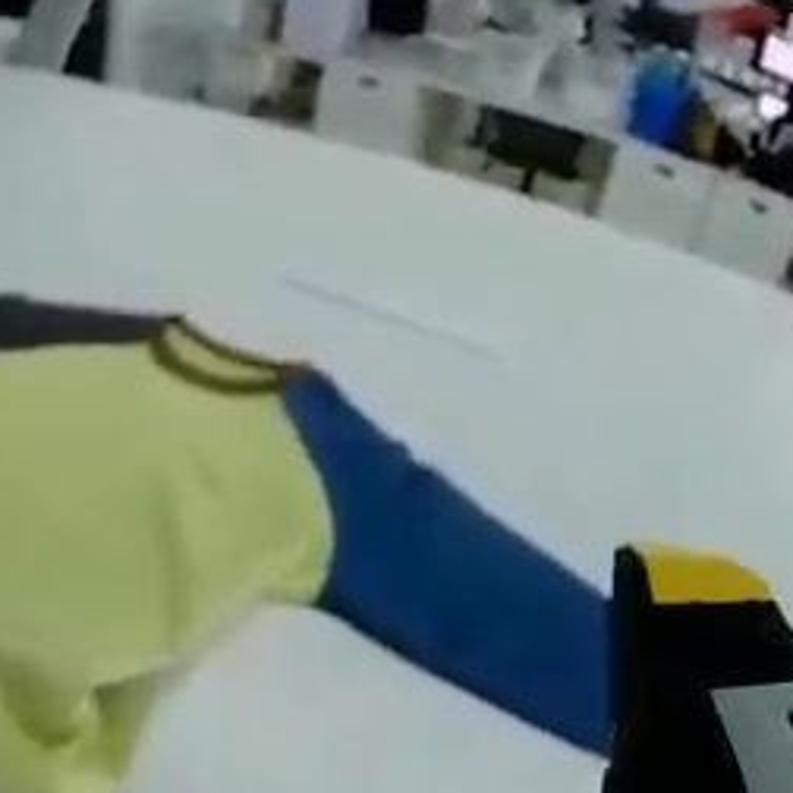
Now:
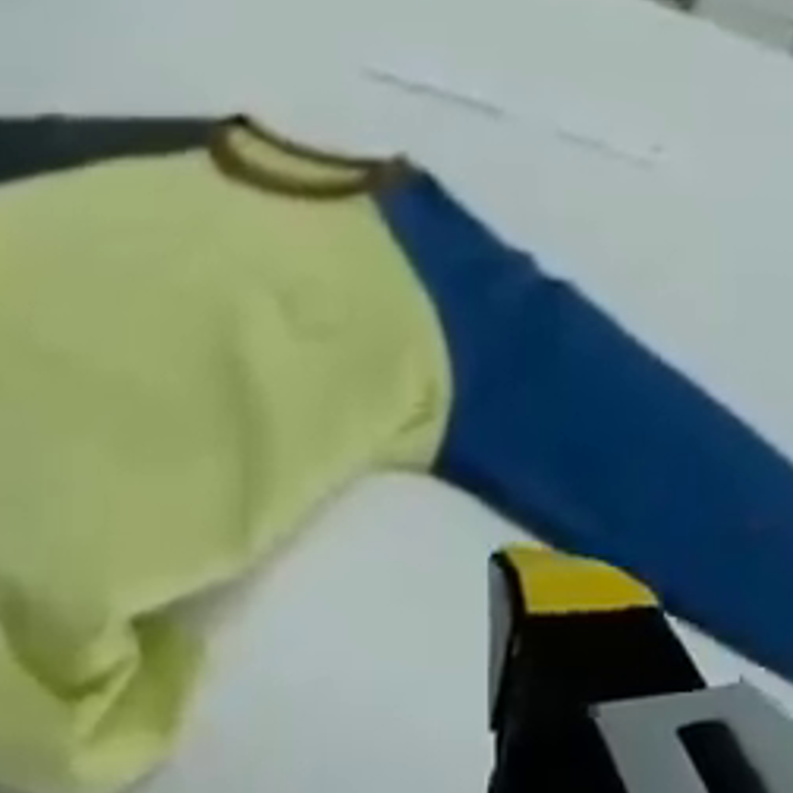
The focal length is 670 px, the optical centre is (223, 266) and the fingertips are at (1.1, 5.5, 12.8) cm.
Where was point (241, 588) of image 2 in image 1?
[172, 677]
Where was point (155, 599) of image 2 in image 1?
[110, 677]
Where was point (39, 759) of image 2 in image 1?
[28, 787]
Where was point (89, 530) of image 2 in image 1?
[61, 627]
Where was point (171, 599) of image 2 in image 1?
[121, 678]
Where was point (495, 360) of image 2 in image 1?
[371, 528]
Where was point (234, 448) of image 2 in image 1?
[165, 575]
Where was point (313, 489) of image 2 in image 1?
[224, 611]
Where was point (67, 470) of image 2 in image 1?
[38, 584]
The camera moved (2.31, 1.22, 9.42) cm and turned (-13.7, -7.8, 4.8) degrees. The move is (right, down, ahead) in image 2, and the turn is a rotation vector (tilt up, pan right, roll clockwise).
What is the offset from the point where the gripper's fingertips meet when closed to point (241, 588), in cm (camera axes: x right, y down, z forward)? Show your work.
In image 1: (172, 677)
Lens distortion: too large to triangulate
Depth ≈ 21.8 cm
Right of the camera ≈ 0.6 cm
Down from the camera ≈ 11.4 cm
From the fingertips = (right, down, depth) - fingertips = (0.6, 11.4, 21.8) - (1.1, 5.5, 12.8) = (-0.5, 5.9, 9.0) cm
Would closing now pinch that exact spot? no
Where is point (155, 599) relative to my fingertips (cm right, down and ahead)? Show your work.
In image 1: (110, 677)
Lens distortion: too large to triangulate
Depth ≈ 18.7 cm
Right of the camera ≈ -2.1 cm
Down from the camera ≈ 10.2 cm
From the fingertips = (right, down, depth) - fingertips = (-2.1, 10.2, 18.7) - (1.1, 5.5, 12.8) = (-3.2, 4.7, 5.9) cm
Would closing now pinch that exact spot? no
